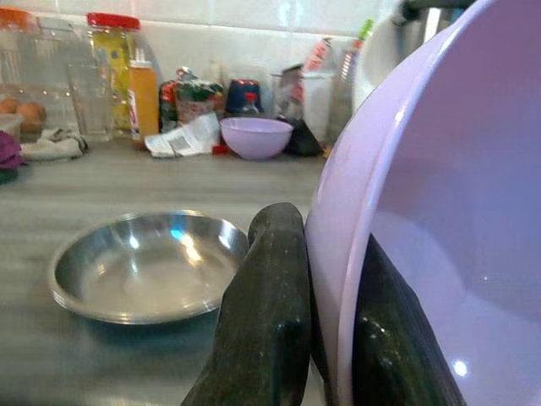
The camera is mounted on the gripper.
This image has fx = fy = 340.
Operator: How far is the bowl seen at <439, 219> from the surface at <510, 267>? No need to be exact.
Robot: The straight-line distance between the bowl seen at <439, 219> and the surface at <510, 267> is 4 cm.
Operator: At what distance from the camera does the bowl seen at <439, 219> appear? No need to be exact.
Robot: The bowl seen at <439, 219> has a depth from the camera of 13 cm.
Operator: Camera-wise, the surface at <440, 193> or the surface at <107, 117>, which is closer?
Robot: Of the surface at <440, 193> and the surface at <107, 117>, the camera is closer to the surface at <440, 193>.
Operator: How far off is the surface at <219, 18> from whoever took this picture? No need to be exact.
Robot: The depth of the surface at <219, 18> is 77 cm.
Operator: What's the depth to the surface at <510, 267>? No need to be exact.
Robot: In this image, the depth of the surface at <510, 267> is roughly 14 cm.
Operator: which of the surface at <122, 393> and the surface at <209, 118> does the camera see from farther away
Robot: Of the pair the surface at <122, 393> and the surface at <209, 118>, the one farther out is the surface at <209, 118>.
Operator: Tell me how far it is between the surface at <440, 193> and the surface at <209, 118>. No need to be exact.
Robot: The surface at <209, 118> lies at a distance from the surface at <440, 193> of about 64 cm.
